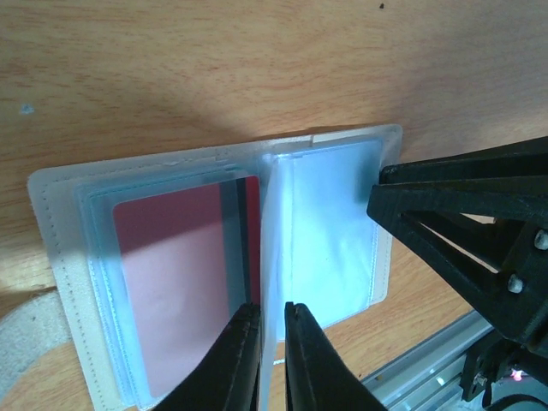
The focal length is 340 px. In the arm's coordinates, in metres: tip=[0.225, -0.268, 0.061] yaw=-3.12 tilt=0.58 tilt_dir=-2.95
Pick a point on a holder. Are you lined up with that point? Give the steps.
Holder: pixel (51, 223)
Spot straight below the gripper: (207, 250)
Offset right in the picture: about -0.050 m
Offset up in the picture: about 0.022 m
Picture right, in the arm's axes = (cos(yaw), sin(yaw)) = (cos(-3.12), sin(-3.12)) = (-1.000, -0.022)
Picture up, in the arm's axes = (-sin(yaw), cos(yaw)) = (0.022, -1.000)
Move = offset right * picture right + offset up * picture up = -0.050 * (-1.000, -0.022) + 0.022 * (0.022, -1.000) = (0.050, -0.021) m
New position = tip + move = (0.225, -0.268) + (0.050, -0.021) = (0.275, -0.289) m
Distance to move = sqrt(0.050^2 + (-0.021)^2) = 0.054 m
Lined up (within 0.02 m)? 0.054 >= 0.02, so no
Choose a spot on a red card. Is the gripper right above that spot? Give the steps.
Red card: pixel (171, 274)
Spot straight below the gripper: (207, 250)
Offset right in the picture: about -0.015 m
Offset up in the picture: about -0.007 m
Picture right, in the arm's axes = (cos(yaw), sin(yaw)) = (cos(-3.12), sin(-3.12)) = (-1.000, -0.022)
Picture up, in the arm's axes = (-sin(yaw), cos(yaw)) = (0.022, -1.000)
Move = offset right * picture right + offset up * picture up = -0.015 * (-1.000, -0.022) + (-0.007) * (0.022, -1.000) = (0.015, 0.007) m
New position = tip + move = (0.225, -0.268) + (0.015, 0.007) = (0.240, -0.261) m
Distance to move = sqrt(0.015^2 + 0.007^2) = 0.017 m
Lined up (within 0.02 m)? 0.017 < 0.02, so yes
